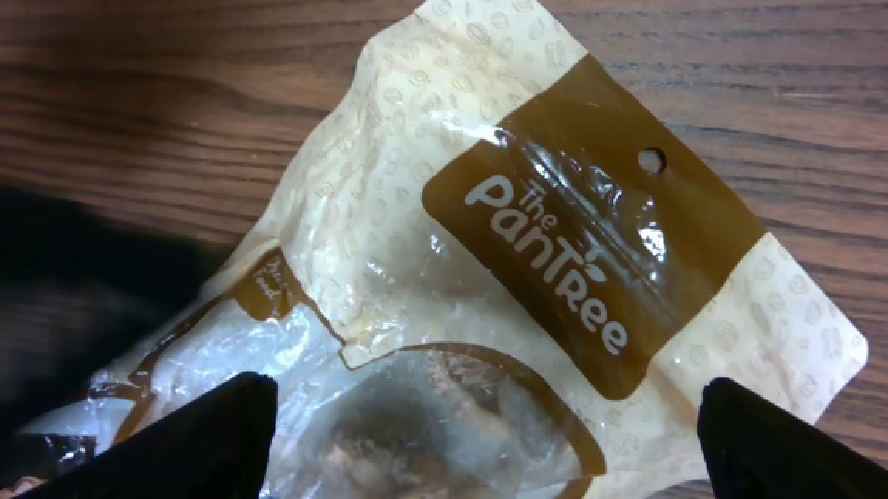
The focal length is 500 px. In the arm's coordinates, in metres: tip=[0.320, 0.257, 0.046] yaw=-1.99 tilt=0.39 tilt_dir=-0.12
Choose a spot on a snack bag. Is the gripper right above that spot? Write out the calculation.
Snack bag: pixel (499, 281)
Where the gripper would land: (509, 334)
Gap right in the picture ≈ -0.003 m
Gap up in the picture ≈ 0.015 m
Picture right, in the arm's axes = (cos(yaw), sin(yaw)) = (cos(-1.99), sin(-1.99)) = (-0.407, -0.913)
Picture up, in the arm's axes = (-sin(yaw), cos(yaw)) = (0.913, -0.407)
Move = gap right × picture right + gap up × picture up = -0.003 × (-0.407, -0.913) + 0.015 × (0.913, -0.407) = (0.015, -0.003) m
Target = tip + move = (0.320, 0.257) + (0.015, -0.003) = (0.335, 0.254) m
Distance to move = √(0.015² + (-0.003)²) = 0.015 m
Lined up (within 0.02 m)? 0.015 < 0.02, so yes
